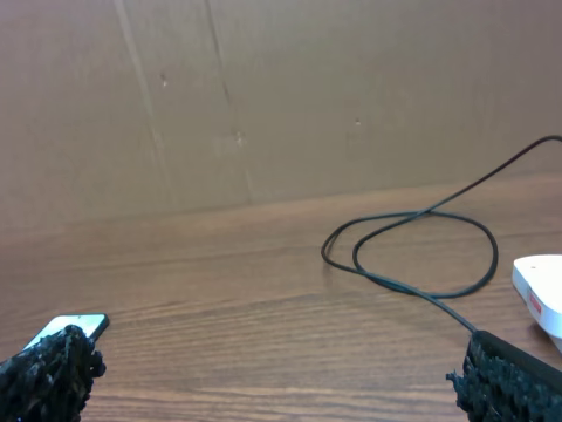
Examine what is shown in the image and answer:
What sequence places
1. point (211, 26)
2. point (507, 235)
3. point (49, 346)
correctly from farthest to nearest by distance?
point (211, 26)
point (507, 235)
point (49, 346)

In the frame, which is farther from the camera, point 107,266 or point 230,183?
point 230,183

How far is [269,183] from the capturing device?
63.1 cm

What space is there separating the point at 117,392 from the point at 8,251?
1.628 feet

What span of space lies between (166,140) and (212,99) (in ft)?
0.36

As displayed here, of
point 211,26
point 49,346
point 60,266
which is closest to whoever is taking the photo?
point 49,346

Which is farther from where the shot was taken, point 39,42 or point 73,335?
point 39,42

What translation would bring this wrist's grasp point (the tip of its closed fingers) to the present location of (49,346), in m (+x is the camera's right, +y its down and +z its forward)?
(-0.048, -0.007, -0.017)

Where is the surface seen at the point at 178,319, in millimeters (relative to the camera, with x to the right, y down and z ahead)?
(-111, 118, 413)

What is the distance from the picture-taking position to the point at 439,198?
539 millimetres

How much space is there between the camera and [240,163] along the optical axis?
0.62m

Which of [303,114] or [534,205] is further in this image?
[303,114]

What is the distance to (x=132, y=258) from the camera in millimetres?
563

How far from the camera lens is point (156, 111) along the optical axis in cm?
61.1

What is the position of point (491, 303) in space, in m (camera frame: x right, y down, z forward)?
(0.192, 0.084, 0.344)

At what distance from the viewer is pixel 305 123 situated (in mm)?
580

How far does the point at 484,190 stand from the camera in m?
0.54

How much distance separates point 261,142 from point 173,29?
0.21m

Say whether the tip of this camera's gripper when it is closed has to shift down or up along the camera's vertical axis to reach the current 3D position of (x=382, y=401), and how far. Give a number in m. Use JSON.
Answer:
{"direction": "down", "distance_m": 0.107}

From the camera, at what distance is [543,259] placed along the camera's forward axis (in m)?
0.33

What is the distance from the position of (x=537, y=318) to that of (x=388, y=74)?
1.217 feet

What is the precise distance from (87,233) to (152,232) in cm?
14.5

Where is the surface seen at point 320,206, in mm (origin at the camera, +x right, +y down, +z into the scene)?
(61, -7, 593)

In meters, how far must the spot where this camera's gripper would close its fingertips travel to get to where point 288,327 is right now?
0.29

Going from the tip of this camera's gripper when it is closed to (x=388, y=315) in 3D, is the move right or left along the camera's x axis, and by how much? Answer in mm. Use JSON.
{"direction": "right", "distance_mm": 101}

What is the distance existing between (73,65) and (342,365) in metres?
0.60

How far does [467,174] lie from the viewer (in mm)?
571
